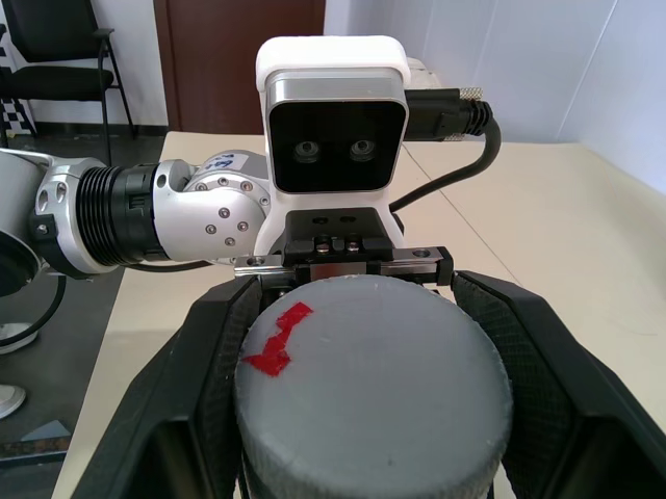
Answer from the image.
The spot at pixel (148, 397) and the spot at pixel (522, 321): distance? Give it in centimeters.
6.3 cm
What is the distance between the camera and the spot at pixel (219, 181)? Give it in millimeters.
214 mm
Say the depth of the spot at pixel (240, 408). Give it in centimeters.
6.8 cm
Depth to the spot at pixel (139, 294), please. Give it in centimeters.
35.2 cm
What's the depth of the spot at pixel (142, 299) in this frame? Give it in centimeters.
34.8 cm
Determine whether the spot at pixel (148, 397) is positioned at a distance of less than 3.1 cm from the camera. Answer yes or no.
No
